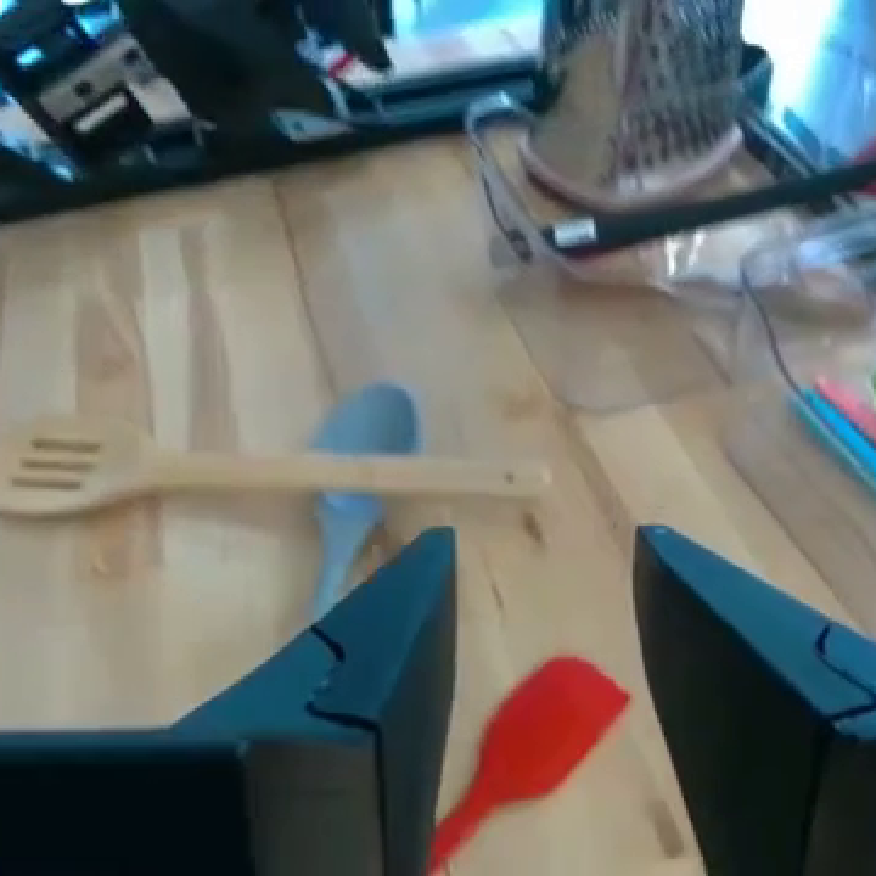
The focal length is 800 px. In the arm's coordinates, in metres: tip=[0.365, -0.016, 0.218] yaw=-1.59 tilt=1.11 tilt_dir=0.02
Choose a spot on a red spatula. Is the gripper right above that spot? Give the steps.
Red spatula: pixel (526, 745)
Spot straight below the gripper: below the picture
Offset right in the picture ~ -0.010 m
Offset up in the picture ~ 0.061 m
Picture right, in the arm's axes = (cos(yaw), sin(yaw)) = (cos(-1.59), sin(-1.59)) = (-0.019, -1.000)
Picture up, in the arm's axes = (-sin(yaw), cos(yaw)) = (1.000, -0.019)
Move = offset right * picture right + offset up * picture up = -0.010 * (-0.019, -1.000) + 0.061 * (1.000, -0.019) = (0.061, 0.009) m
Target = tip + move = (0.365, -0.016) + (0.061, 0.009) = (0.426, -0.007) m
Distance to move = sqrt(0.061**2 + 0.009**2) = 0.062 m
Lined up (within 0.02 m)? 0.062 >= 0.02, so no
